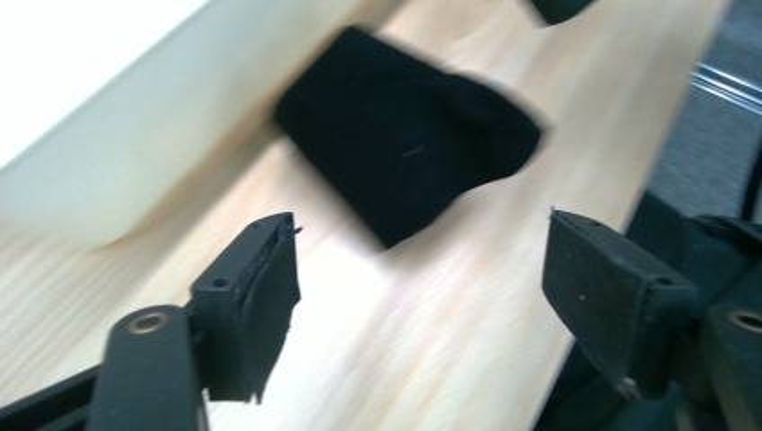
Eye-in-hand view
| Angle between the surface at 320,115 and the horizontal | 31° |
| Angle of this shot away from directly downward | 22° |
